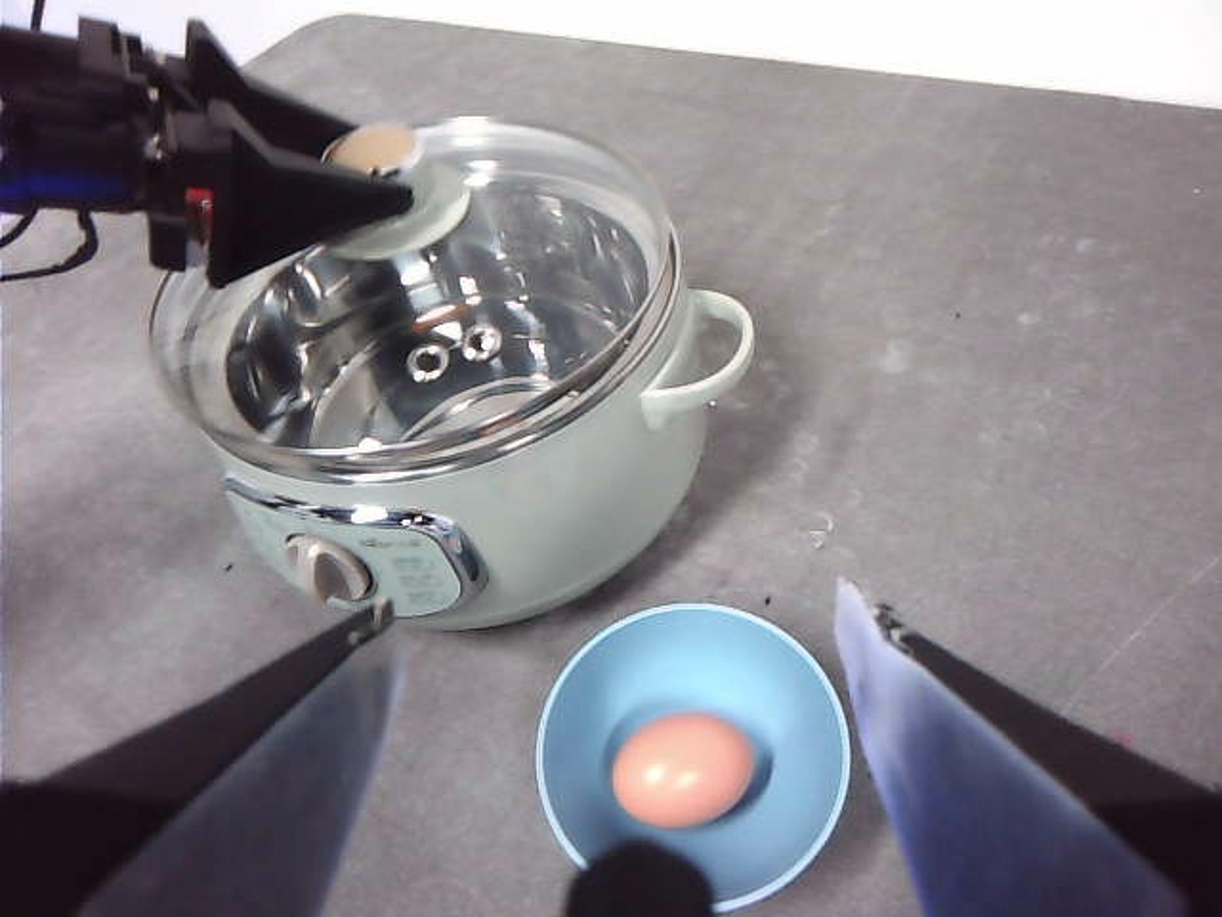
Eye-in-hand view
farther from lens, the egg or the lid: the lid
true distance the blue plate at (793,734) to the lid at (514,249): 28 centimetres
the egg grasp width: 6 centimetres
the steamer at (573,495) → the egg at (682,770) length: 12 centimetres
